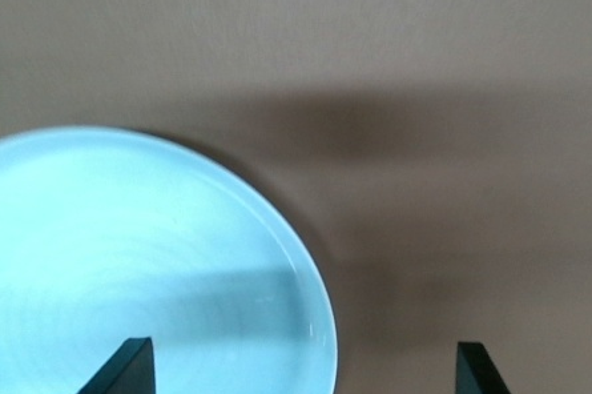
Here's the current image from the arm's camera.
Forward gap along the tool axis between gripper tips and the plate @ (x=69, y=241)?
Around 50 millimetres forward.
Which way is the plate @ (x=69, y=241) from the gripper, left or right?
left
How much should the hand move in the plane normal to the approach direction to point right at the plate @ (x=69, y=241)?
It's 101 millimetres left and 24 millimetres up in the gripper's frame.
